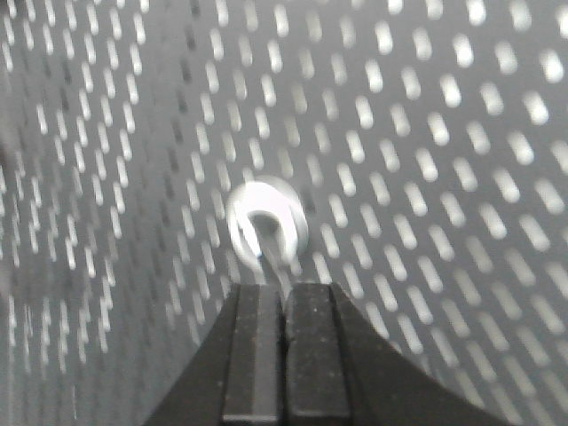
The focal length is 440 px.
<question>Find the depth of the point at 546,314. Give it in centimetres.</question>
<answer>Approximately 18.8 cm.</answer>
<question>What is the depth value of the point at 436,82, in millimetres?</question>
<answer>The point at 436,82 sits about 181 mm away.</answer>
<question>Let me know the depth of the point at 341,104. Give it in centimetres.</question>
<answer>18.7 cm.</answer>
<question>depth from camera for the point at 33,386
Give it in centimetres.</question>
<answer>The camera is 33.9 cm from the point at 33,386.</answer>
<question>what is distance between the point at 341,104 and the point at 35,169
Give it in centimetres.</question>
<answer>Roughly 19.6 cm in a straight line.</answer>
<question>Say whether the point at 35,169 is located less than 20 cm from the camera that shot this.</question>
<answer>Nope.</answer>
